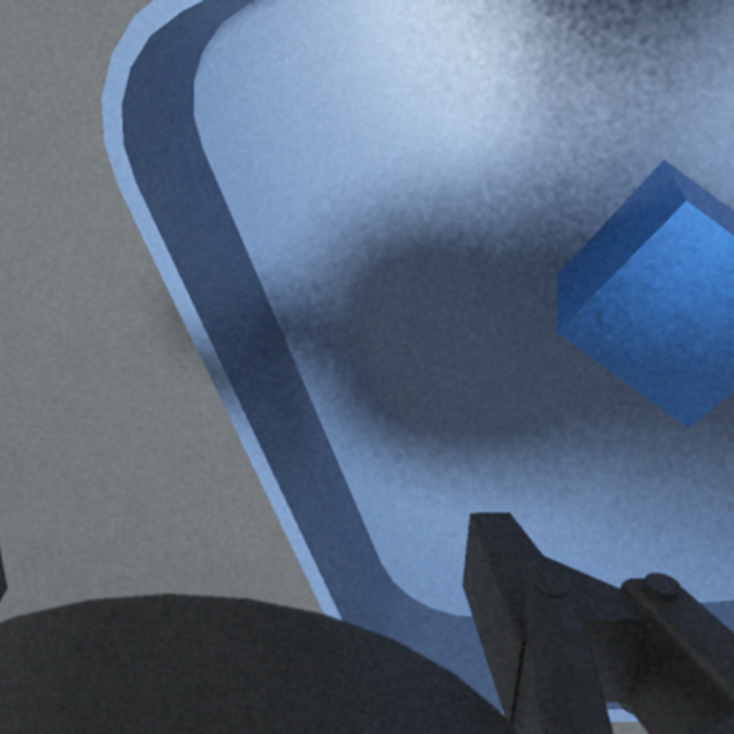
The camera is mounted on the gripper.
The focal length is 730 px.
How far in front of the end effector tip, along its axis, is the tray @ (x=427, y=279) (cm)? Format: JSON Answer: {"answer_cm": 9.5}
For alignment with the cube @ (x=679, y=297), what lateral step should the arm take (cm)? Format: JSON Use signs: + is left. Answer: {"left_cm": -9.0}
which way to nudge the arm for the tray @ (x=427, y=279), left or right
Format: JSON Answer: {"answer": "right"}
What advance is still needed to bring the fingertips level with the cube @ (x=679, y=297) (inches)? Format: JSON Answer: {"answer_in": 1.6}
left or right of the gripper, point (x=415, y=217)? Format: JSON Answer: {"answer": "right"}
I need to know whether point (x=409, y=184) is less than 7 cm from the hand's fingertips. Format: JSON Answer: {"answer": false}
